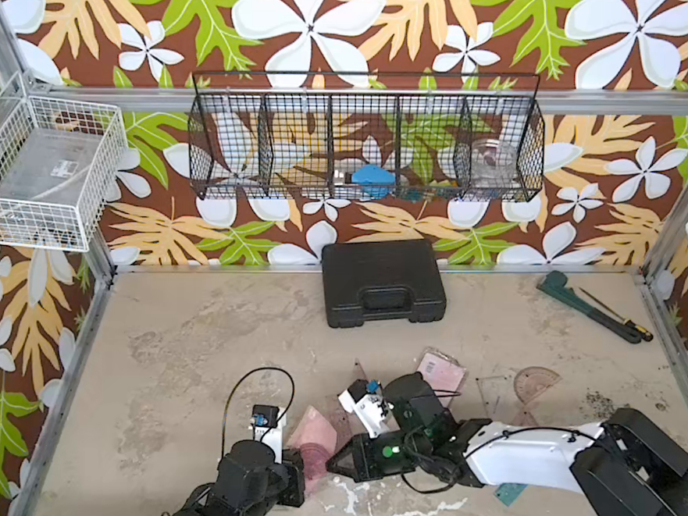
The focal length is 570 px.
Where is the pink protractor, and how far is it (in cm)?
(529, 382), 105.3 cm
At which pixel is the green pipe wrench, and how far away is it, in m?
(554, 282), 1.195 m
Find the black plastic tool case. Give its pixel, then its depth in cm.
(362, 279), 117.1 cm
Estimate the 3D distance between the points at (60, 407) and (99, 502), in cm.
25.7
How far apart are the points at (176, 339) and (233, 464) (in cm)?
49.2
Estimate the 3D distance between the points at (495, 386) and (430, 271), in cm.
27.1
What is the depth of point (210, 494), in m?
0.700
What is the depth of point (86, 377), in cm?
106.3
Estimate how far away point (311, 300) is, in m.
1.173
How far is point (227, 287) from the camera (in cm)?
120.8
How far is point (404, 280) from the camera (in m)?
1.170
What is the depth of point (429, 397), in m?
0.749
